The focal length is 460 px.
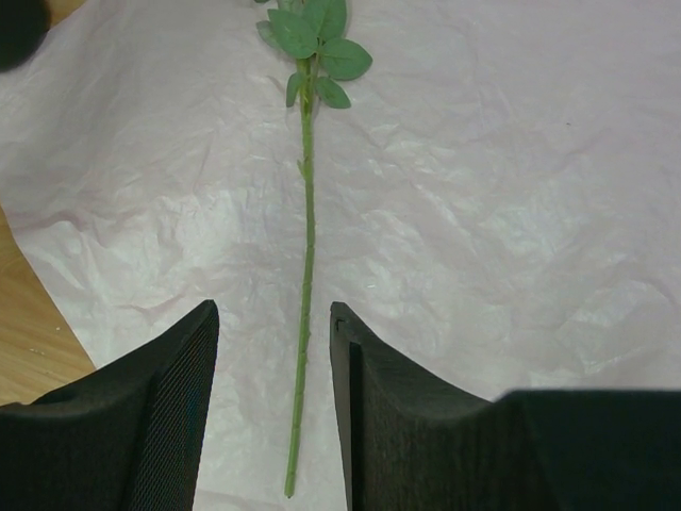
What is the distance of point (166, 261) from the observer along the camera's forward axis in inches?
13.03

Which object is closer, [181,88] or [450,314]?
[450,314]

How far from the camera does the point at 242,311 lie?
32.5 cm

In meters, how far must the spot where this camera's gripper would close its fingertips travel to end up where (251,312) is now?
0.184

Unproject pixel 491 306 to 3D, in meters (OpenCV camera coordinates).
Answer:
(0.099, 0.034, 0.315)

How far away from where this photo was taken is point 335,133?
13.71 inches

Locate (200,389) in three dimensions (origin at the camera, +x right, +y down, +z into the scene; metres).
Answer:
(-0.036, 0.034, 0.113)

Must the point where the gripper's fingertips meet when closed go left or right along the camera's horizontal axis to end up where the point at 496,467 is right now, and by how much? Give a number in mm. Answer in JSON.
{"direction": "right", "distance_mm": 34}

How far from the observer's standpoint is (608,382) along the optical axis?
29.4cm

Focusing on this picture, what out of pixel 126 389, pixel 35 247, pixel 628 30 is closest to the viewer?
pixel 126 389

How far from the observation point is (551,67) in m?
0.348

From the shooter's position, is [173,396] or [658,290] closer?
[173,396]

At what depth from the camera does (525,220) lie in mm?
324

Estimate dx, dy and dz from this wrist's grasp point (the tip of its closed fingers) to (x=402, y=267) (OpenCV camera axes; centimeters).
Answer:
(6.4, -1.0, 17.8)

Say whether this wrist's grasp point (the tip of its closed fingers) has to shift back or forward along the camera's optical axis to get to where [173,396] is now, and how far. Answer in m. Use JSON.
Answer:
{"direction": "back", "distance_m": 0.062}

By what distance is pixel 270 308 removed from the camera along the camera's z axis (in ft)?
1.067

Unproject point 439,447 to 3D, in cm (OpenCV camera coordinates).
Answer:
(1.0, 1.9, 4.7)

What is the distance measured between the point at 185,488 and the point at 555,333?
0.876ft

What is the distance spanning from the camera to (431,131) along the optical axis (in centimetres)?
34.4

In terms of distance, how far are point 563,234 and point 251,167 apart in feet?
0.731

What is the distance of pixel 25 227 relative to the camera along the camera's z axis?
0.321 metres

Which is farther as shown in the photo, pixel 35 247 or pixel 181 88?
pixel 181 88

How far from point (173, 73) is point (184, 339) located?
328 mm

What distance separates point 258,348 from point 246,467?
80mm

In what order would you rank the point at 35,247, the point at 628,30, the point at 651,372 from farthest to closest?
the point at 628,30 → the point at 35,247 → the point at 651,372

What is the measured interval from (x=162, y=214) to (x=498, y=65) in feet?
0.906

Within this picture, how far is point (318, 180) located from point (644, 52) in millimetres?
247
